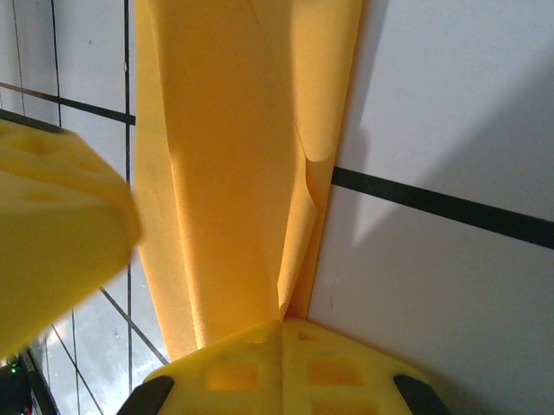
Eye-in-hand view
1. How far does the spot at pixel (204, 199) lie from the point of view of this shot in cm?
9.7 cm.
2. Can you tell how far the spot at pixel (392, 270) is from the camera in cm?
7.1 cm.
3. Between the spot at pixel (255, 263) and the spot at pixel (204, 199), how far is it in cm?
2.2 cm.
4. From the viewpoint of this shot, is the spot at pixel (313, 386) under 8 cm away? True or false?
True.
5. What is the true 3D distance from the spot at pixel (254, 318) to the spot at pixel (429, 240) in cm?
5.2 cm.
